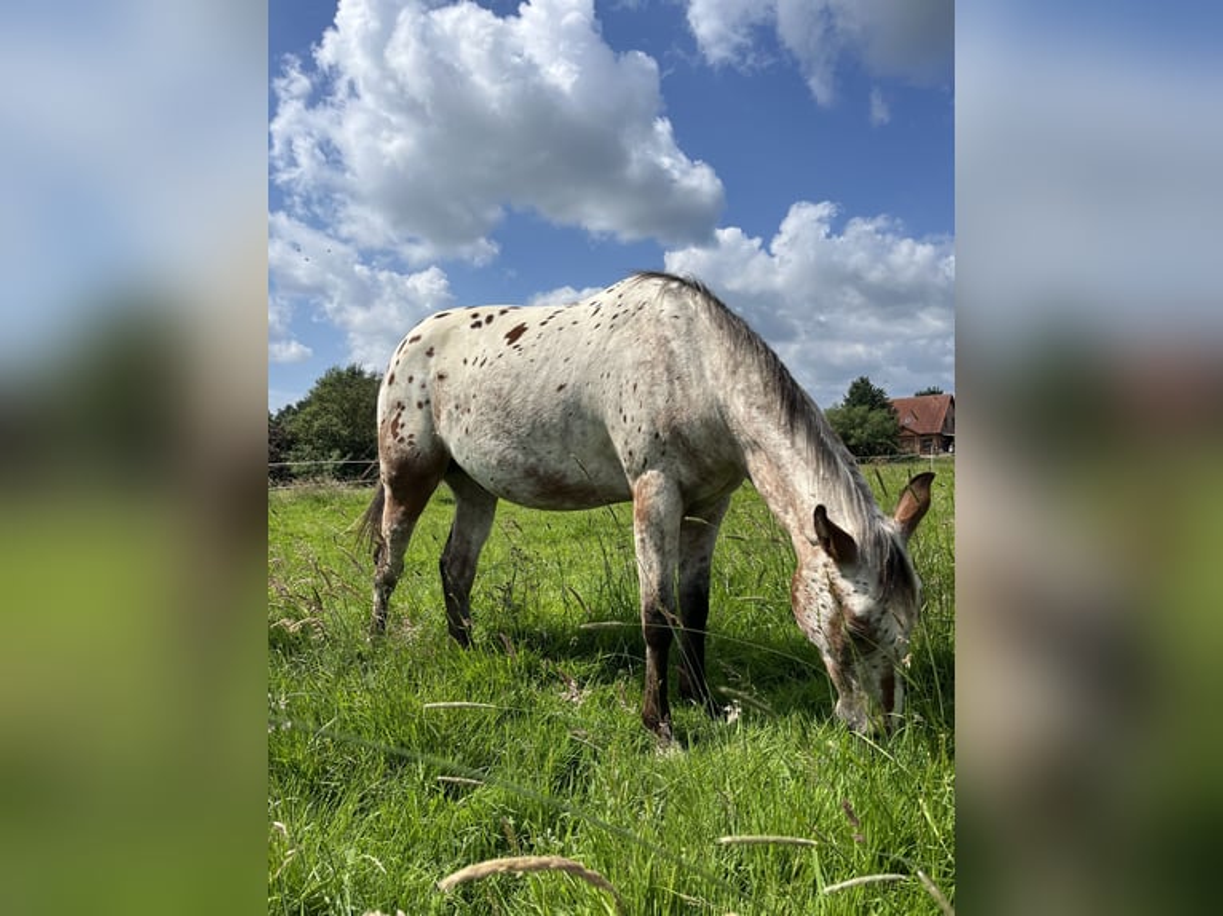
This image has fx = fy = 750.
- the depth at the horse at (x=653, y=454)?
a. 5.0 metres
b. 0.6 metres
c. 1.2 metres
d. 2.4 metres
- d
